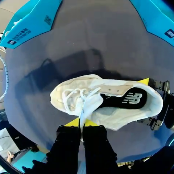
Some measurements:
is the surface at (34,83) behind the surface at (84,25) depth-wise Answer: Yes.
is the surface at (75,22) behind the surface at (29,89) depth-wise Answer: No.
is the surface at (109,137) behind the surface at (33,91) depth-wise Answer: No.
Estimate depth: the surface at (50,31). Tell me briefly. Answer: About 24.0 cm from the camera.
